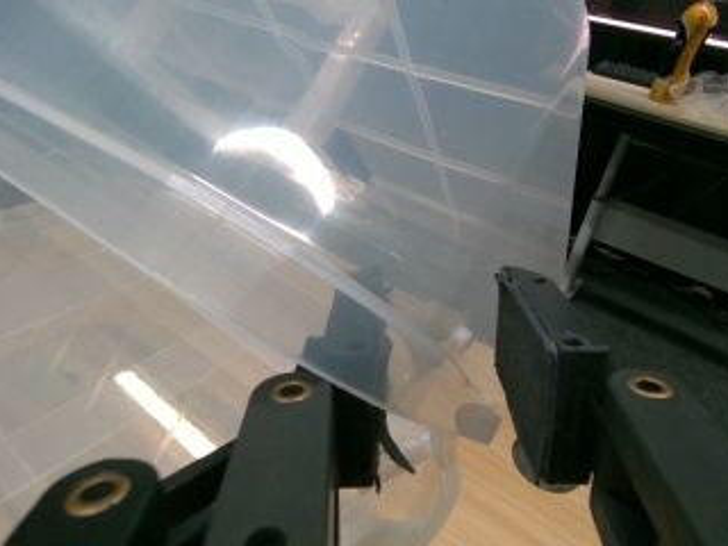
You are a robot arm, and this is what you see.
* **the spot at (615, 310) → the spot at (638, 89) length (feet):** 2.7
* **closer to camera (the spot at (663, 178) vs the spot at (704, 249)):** spot at (704, 249)
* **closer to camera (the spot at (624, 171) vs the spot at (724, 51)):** spot at (724, 51)
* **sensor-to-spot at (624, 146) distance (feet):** 4.5
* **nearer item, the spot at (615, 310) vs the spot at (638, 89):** spot at (638, 89)
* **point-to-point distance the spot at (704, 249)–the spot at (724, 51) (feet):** 1.7
